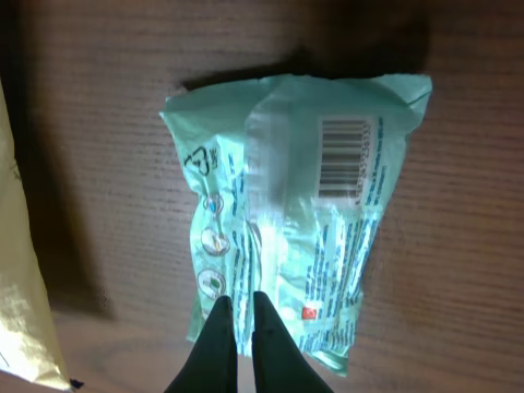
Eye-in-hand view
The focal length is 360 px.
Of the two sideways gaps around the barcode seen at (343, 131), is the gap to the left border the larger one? yes
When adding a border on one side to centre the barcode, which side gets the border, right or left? right
